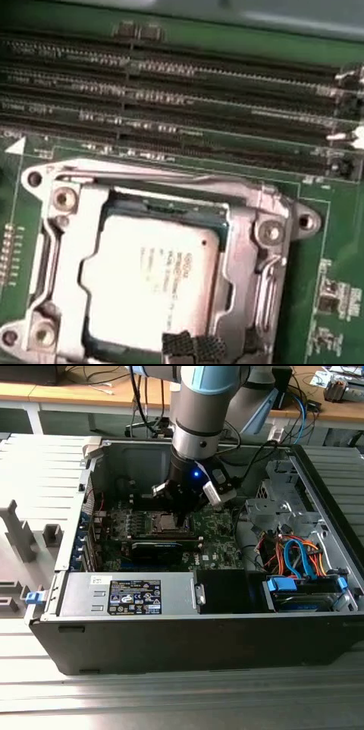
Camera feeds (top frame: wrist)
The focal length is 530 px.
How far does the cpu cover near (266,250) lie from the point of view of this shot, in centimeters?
17.5
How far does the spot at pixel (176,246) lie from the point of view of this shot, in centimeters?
17.3
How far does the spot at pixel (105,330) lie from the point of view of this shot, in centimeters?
17.5
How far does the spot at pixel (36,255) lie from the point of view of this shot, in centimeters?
17.8
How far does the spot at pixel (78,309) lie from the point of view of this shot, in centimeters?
17.6
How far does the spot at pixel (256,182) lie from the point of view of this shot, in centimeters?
17.6
